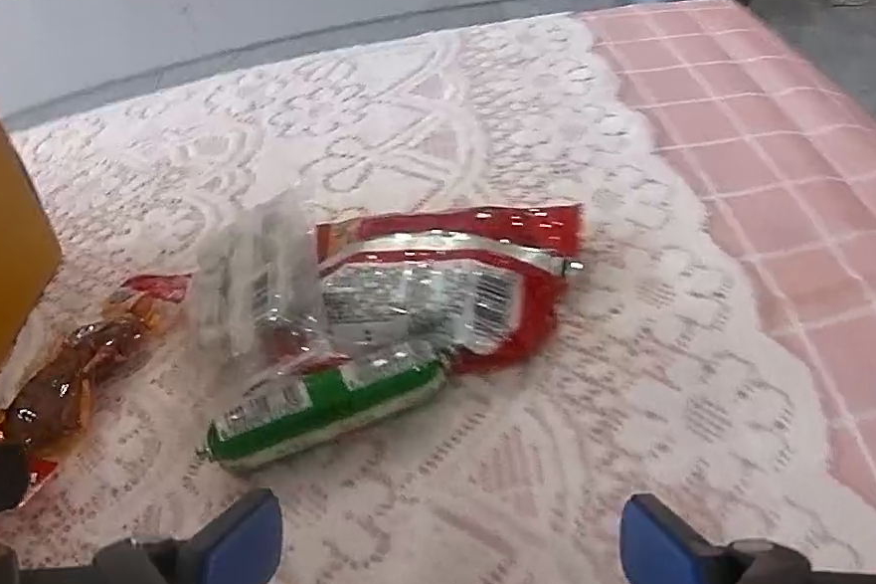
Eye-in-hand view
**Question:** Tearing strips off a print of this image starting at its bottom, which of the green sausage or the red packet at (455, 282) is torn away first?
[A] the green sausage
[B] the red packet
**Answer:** A

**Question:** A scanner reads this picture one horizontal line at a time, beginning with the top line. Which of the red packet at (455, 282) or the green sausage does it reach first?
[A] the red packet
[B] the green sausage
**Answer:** A

